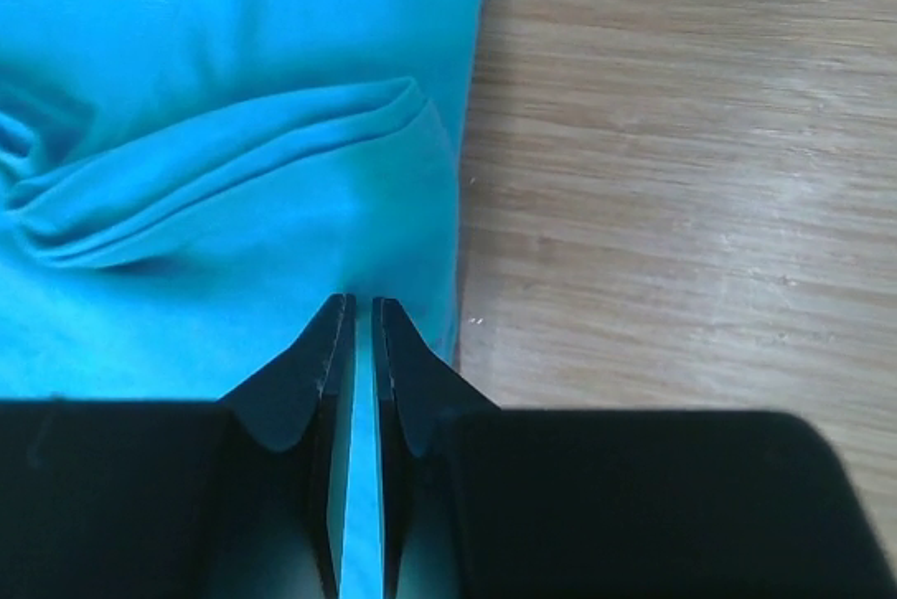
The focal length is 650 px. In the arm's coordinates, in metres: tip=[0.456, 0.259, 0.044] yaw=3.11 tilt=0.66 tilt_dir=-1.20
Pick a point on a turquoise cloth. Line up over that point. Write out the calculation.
Turquoise cloth: at (155, 71)
Where the gripper would land: (378, 288)
Error right in the image ≈ -0.063 m
Error up in the image ≈ 0.052 m
Image right, in the arm's axes = (cos(yaw), sin(yaw)) = (cos(3.11), sin(3.11)) = (-1.000, 0.032)
Image up, in the arm's axes = (-sin(yaw), cos(yaw)) = (-0.032, -1.000)
Move = error right × image right + error up × image up = -0.063 × (-1.000, 0.032) + 0.052 × (-0.032, -1.000) = (0.061, -0.054) m
Target = tip + move = (0.456, 0.259) + (0.061, -0.054) = (0.517, 0.205) m
Length of the move = √(0.061² + (-0.054)²) = 0.081 m
Lined up to begin with (within 0.02 m)? 0.081 ≥ 0.02, so no
